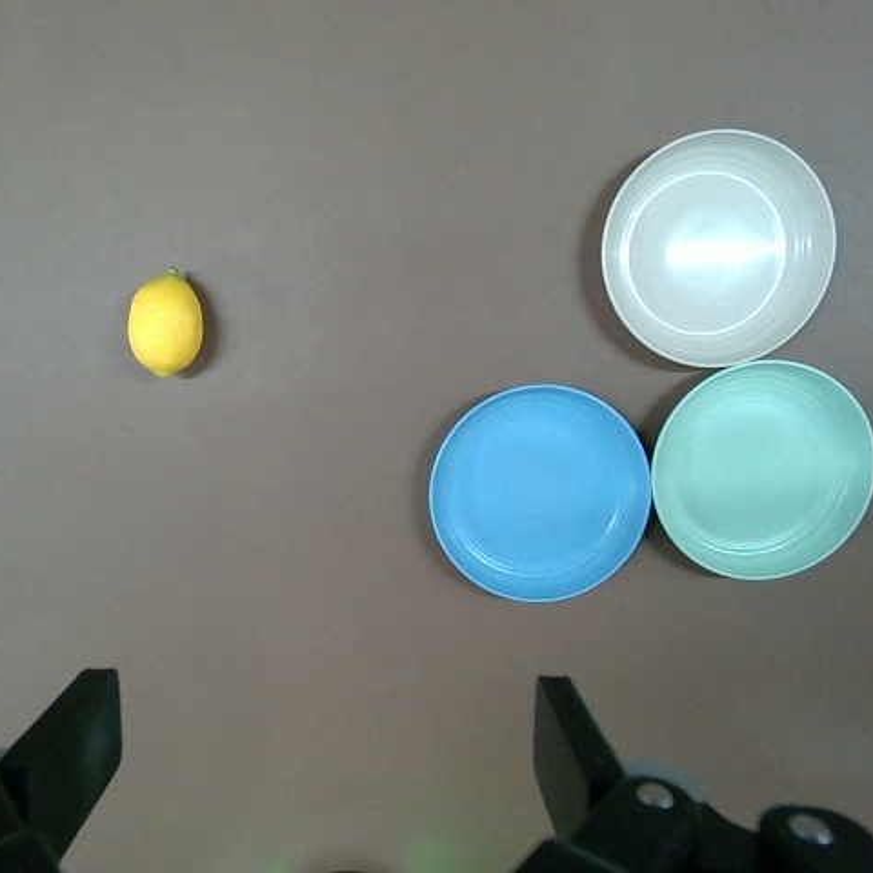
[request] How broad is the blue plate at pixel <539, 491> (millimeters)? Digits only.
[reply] 197
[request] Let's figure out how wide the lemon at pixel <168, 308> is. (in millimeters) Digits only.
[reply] 67
